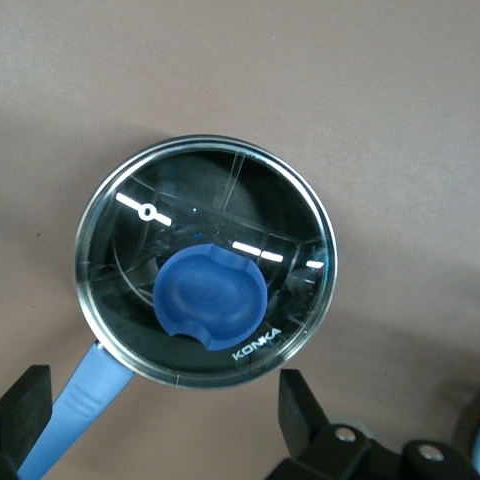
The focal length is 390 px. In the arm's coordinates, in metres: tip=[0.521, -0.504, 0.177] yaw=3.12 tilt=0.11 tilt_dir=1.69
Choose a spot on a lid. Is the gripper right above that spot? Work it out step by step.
Lid: at (205, 247)
Spot straight below the gripper: (174, 274)
Offset right in the image ≈ 0.021 m
Offset up in the image ≈ 0.050 m
Image right, in the arm's axes = (cos(yaw), sin(yaw)) = (cos(3.12), sin(3.12)) = (-1.000, 0.022)
Image up, in the arm's axes = (-sin(yaw), cos(yaw)) = (-0.022, -1.000)
Move = offset right × image right + offset up × image up = 0.021 × (-1.000, 0.022) + 0.050 × (-0.022, -1.000) = (-0.022, -0.050) m
Goal = tip + move = (0.521, -0.504) + (-0.022, -0.050) = (0.499, -0.554) m
Length of the move = √((-0.022)² + (-0.050)²) = 0.055 m
Lined up (within 0.02 m)? 0.055 ≥ 0.02, so no
